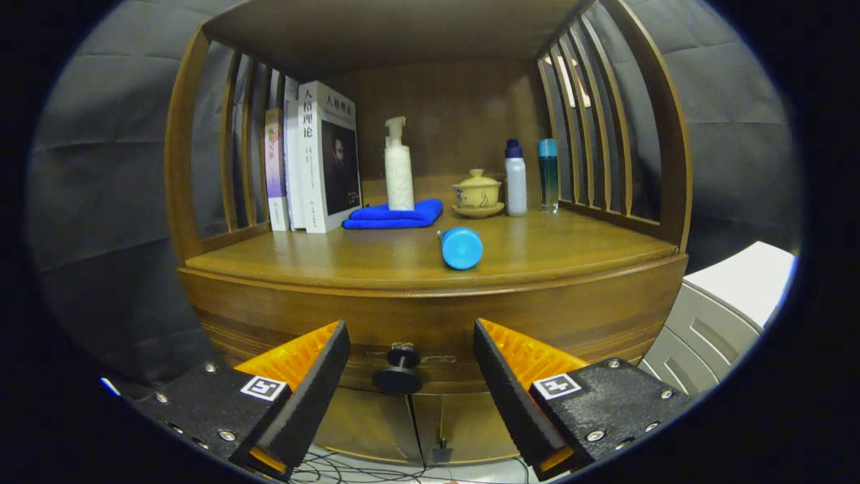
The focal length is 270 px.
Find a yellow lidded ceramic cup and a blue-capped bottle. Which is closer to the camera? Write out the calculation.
Yellow lidded ceramic cup: at (477, 193), depth ≈ 39.9 cm
Blue-capped bottle: at (461, 248), depth ≈ 19.7 cm
Compare the depths: 19.7 < 39.9
Closer to the camera: blue-capped bottle
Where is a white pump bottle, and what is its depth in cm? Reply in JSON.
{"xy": [398, 165], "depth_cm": 43.2}
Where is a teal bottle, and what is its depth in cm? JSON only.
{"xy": [547, 175], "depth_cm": 41.2}
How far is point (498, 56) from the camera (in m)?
0.44
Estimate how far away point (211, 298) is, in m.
0.23
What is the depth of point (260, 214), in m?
0.41
